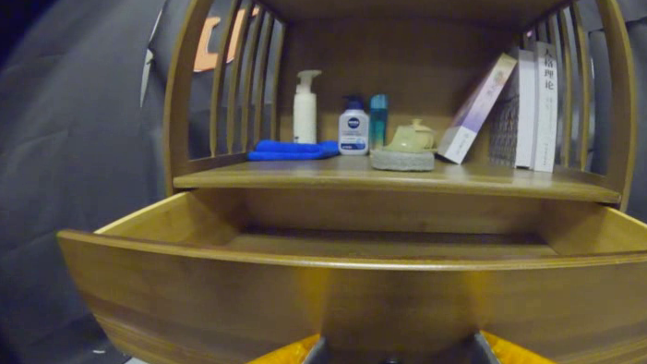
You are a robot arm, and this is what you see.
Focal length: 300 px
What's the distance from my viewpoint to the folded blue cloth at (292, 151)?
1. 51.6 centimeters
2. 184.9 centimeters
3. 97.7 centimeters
1. 51.6 centimeters

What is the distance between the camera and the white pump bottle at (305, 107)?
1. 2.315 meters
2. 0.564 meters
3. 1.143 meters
2. 0.564 meters

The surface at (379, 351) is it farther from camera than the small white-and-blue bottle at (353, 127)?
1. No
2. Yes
1. No

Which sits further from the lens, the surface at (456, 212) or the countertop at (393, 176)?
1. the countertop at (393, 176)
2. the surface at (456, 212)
2. the surface at (456, 212)

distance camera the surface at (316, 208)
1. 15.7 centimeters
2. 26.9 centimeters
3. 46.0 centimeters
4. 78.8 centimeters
3. 46.0 centimeters

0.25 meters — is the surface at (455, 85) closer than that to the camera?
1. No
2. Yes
1. No

